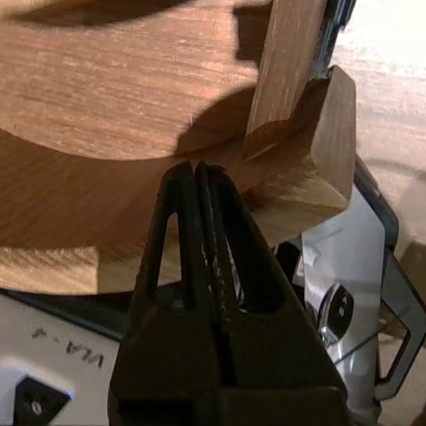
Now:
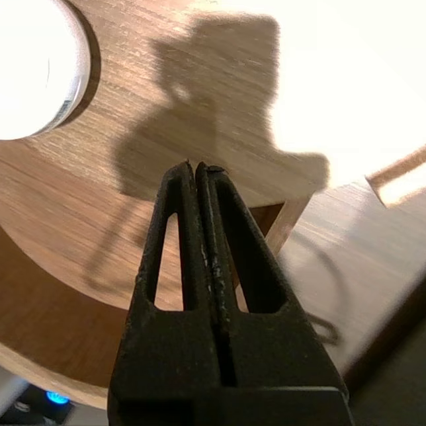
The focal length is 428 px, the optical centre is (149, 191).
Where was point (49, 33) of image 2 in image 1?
out of view
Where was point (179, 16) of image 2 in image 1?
out of view
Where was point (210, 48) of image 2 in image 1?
out of view
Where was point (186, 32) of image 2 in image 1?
out of view
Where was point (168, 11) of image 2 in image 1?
out of view
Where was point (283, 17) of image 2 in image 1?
out of view
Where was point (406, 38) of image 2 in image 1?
out of view
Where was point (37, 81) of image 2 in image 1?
out of view
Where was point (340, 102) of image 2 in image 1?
out of view
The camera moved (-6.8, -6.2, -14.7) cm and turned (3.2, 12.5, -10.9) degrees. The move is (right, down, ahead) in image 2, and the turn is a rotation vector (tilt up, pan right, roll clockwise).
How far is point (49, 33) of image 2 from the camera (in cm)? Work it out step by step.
Match in image 1: out of view, so can't triangulate
Depth by eye: about 19.1 cm
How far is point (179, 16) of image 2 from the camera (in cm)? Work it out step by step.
Match in image 1: out of view, so can't triangulate
Depth by eye: about 22.8 cm
